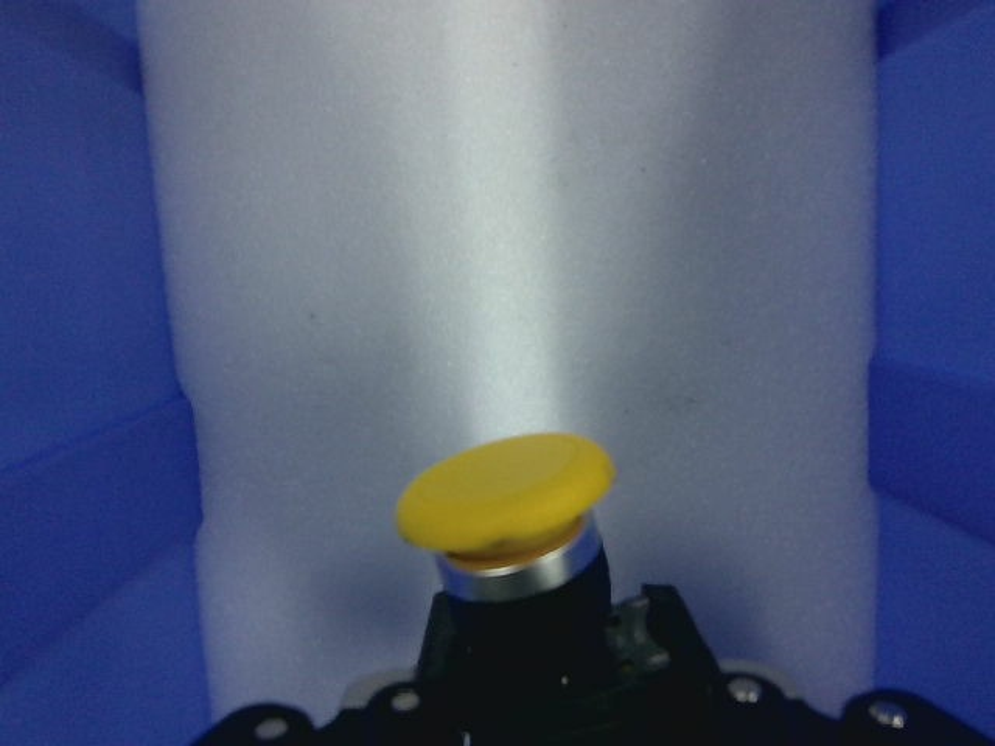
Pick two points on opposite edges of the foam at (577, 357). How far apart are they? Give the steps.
True size ≈ 17.1 cm
Opposite edges: (179, 359), (866, 357)
Size in pixels = √((866 - 179)² + (359 - 357)²) = 687 px
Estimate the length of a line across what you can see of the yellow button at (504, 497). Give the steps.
True size ≈ 4.3 cm
Opposite edges: (398, 515), (611, 479)
Size in pixels = √((611 - 398)² + (515 - 479)²) = 216 px
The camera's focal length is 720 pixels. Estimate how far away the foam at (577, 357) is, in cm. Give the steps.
Distance = focal length × true size / size in pixels = 720 × 17.1 / 687 = 17.9 cm
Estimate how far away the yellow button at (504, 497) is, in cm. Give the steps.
Distance = focal length × true size / size in pixels = 720 × 4.3 / 216 = 14.3 cm
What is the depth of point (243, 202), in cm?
17.3
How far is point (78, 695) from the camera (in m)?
0.134
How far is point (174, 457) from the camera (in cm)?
17.0
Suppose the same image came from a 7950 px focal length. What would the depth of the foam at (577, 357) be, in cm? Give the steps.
Distance = focal length × true size / size in pixels = 7950 × 17.1 / 687 = 197.9 cm
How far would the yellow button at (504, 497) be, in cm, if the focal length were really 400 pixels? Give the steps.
Distance = focal length × true size / size in pixels = 400 × 4.3 / 216 = 8.0 cm
